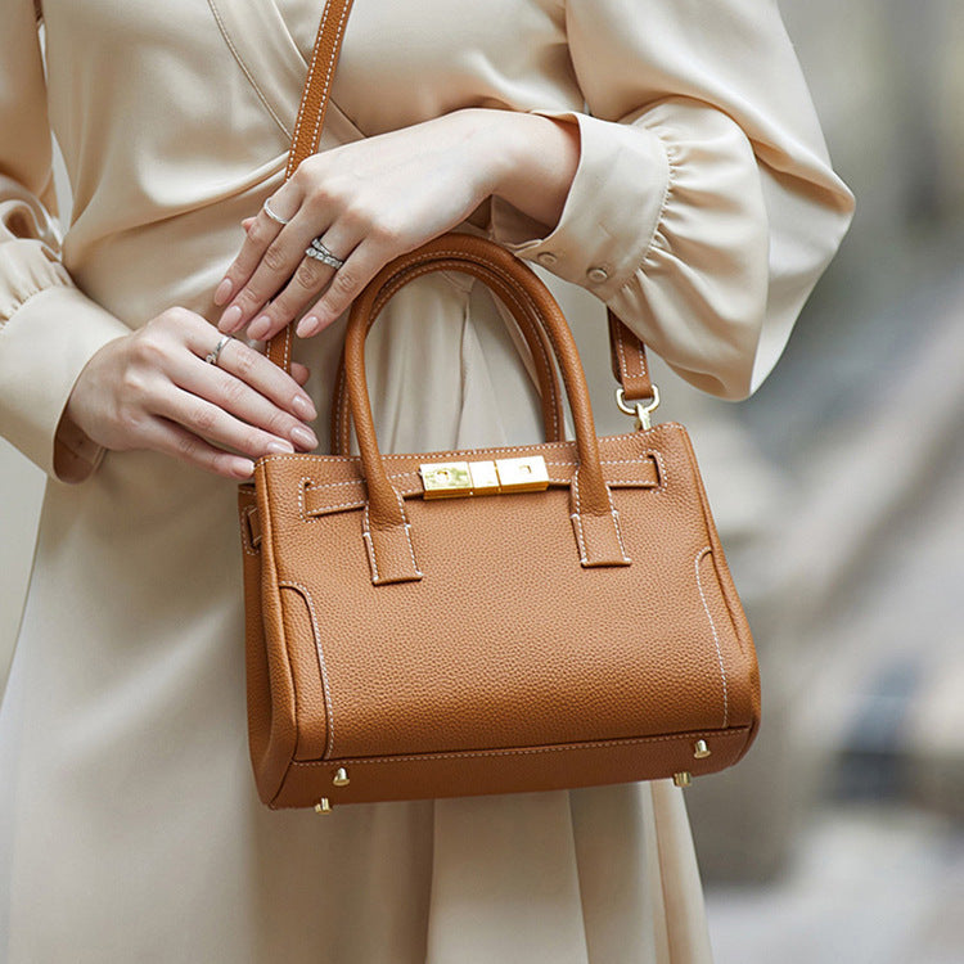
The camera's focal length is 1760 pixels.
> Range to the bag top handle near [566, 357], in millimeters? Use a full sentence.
In this image, the depth of the bag top handle near [566, 357] is roughly 893 mm.
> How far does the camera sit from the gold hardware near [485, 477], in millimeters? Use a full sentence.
The distance between the camera and the gold hardware near [485, 477] comes out to 872 mm.
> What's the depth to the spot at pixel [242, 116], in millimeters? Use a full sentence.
The spot at pixel [242, 116] is at a depth of 918 mm.
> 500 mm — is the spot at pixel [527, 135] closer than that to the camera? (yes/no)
no
